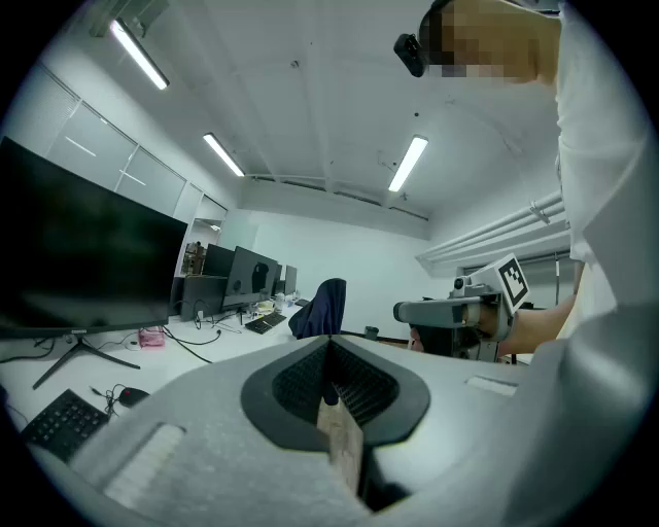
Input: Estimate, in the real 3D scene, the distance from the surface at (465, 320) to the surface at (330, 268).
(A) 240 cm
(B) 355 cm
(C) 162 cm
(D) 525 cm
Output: B
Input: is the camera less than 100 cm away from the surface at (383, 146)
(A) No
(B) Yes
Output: A
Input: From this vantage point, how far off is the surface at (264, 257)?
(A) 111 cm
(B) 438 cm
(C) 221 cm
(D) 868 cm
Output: A
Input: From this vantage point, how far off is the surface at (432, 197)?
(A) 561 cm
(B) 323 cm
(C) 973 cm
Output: B
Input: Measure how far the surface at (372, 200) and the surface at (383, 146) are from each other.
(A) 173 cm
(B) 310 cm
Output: A
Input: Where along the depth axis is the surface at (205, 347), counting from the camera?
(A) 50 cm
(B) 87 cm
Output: A
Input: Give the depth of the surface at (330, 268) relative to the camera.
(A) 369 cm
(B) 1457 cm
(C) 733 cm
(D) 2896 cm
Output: A
